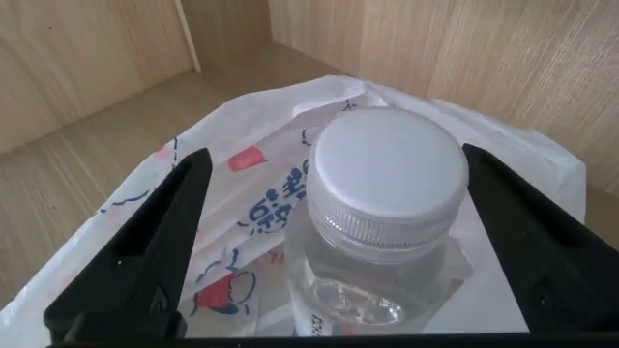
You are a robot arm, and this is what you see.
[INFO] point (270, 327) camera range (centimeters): 22.5
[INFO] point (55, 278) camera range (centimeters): 16.5
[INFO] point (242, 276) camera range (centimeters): 24.7
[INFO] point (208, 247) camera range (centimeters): 23.6
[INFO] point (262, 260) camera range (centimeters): 25.3
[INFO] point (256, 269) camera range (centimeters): 24.9
